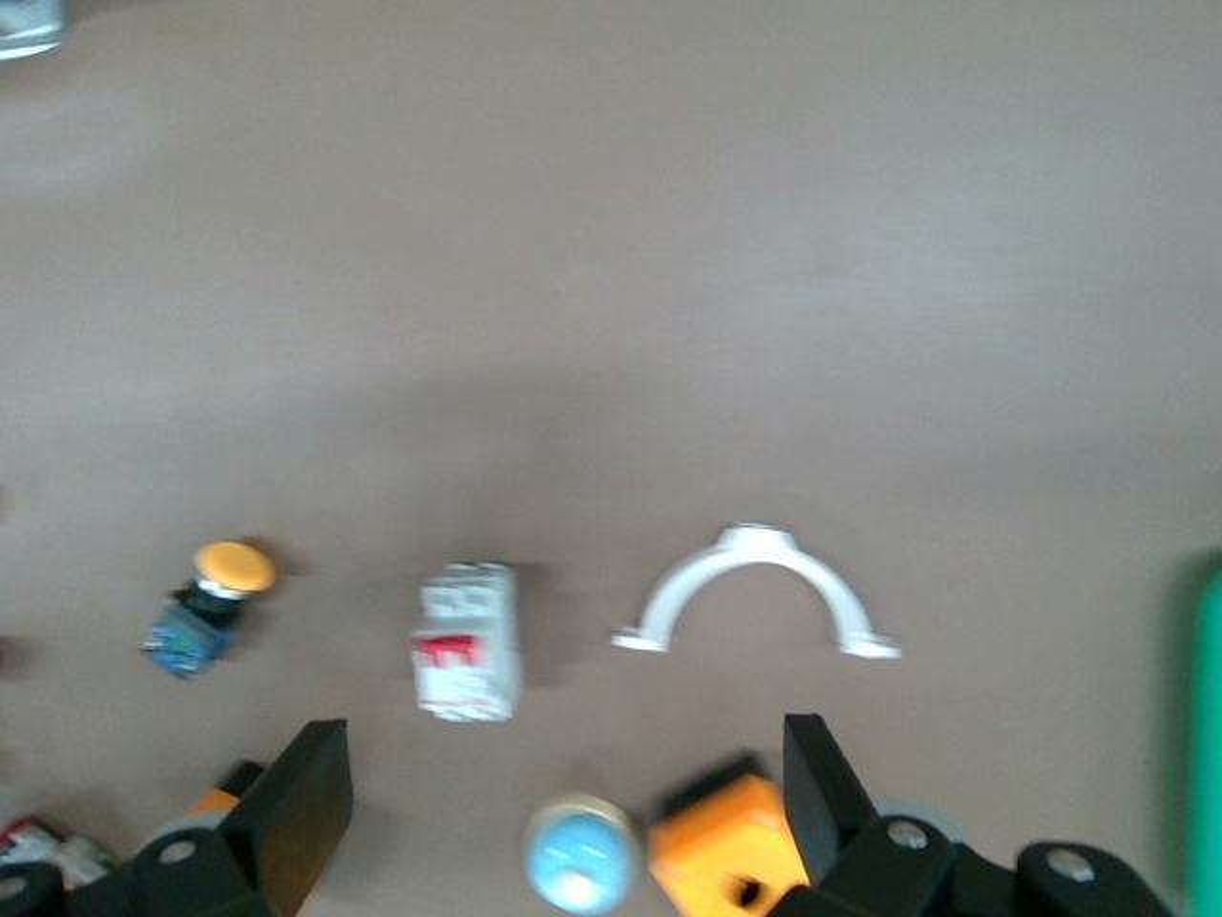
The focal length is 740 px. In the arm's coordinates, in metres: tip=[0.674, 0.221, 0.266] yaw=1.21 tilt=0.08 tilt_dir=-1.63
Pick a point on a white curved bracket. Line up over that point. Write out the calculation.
White curved bracket: at (749, 543)
Where the gripper would land: (627, 499)
Error right in the image ≈ 0.070 m
Error up in the image ≈ -0.023 m
Image right, in the arm's axes = (cos(yaw), sin(yaw)) = (cos(1.21), sin(1.21)) = (0.353, 0.936)
Image up, in the arm's axes = (-sin(yaw), cos(yaw)) = (-0.936, 0.353)
Move = error right · image right + error up · image up = 0.070 · (0.353, 0.936) + (-0.023) · (-0.936, 0.353) = (0.046, 0.057) m
Goal = tip + move = (0.674, 0.221) + (0.046, 0.057) = (0.720, 0.278) m
Length of the move = √(0.046² + 0.057²) = 0.073 m
Lined up before moving (within 0.02 m)? 0.073 ≥ 0.02, so no
